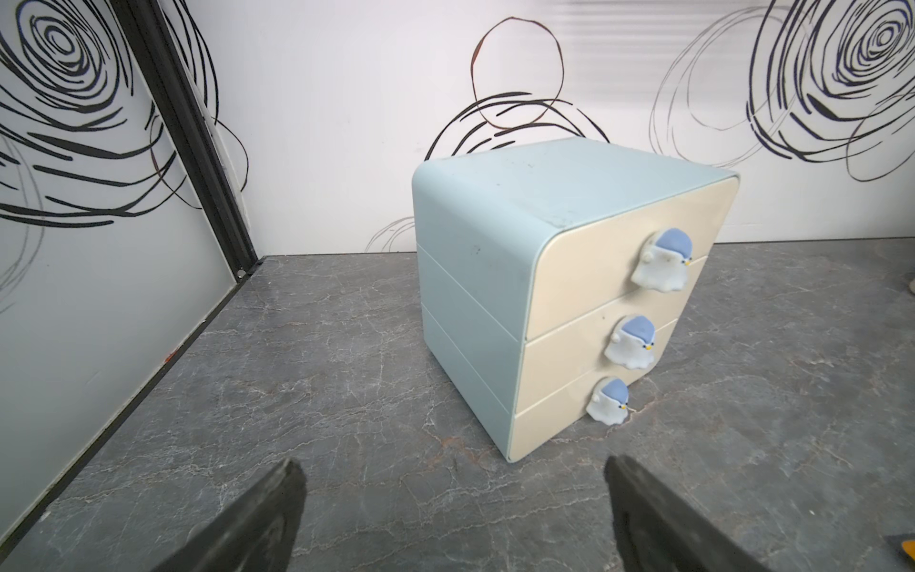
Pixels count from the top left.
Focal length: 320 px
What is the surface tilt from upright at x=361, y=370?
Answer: 90°
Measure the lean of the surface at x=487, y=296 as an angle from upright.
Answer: 1°
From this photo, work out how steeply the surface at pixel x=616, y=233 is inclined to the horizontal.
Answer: 87°
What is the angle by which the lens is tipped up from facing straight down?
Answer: 56°
